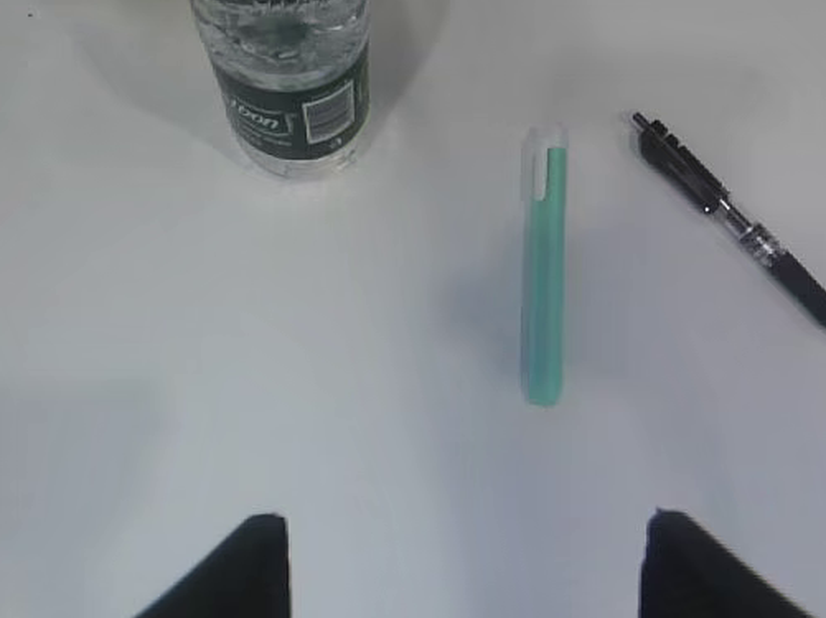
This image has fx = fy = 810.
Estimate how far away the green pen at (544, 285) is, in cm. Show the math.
Real size: about 13.1 cm
Opposite edges: (543, 406), (546, 129)
Apparent size = sqrt((546 - 543)^2 + (406 - 129)^2) = 277 px
Distance = focal length * real size / apparent size = 810 * 13.1 / 277 = 38.3 cm
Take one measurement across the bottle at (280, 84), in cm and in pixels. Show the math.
Real size: about 5.5 cm
Opposite edges: (218, 84), (368, 84)
Apparent size = 368 - 218 = 150 px
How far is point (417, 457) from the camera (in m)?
0.341
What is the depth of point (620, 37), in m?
0.393
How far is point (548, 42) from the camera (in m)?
0.389
